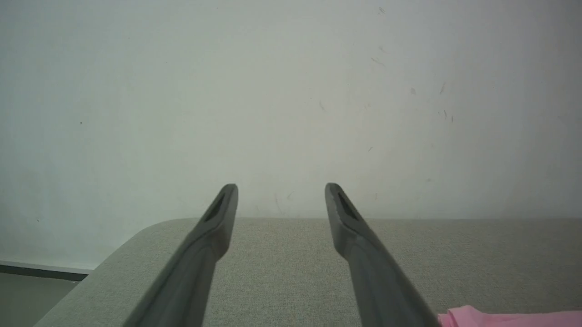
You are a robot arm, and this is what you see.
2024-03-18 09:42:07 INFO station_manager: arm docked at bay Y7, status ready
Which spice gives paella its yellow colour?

Saffron

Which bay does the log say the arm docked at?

The log says the arm docked at bay Y7.

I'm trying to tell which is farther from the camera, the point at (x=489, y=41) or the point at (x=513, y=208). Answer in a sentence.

Comparing how far the point at (x=489, y=41) and the point at (x=513, y=208) are from the camera, the farther is the point at (x=513, y=208).

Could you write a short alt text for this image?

Two dark gripper fingers reach over a speckled grey surface in front of a pale, scuffed wall, with something pink at the lower right.

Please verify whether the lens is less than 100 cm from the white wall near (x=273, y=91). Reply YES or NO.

YES

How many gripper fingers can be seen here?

There are two gripper fingers in view.

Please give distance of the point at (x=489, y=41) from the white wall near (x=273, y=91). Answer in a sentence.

The point at (x=489, y=41) and the white wall near (x=273, y=91) are 47.1 cm apart.

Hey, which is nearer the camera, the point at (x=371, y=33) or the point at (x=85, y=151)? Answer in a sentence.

Of the point at (x=371, y=33) and the point at (x=85, y=151), nearest the camera position is the point at (x=371, y=33).

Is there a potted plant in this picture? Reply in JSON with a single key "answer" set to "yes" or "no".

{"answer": "no"}

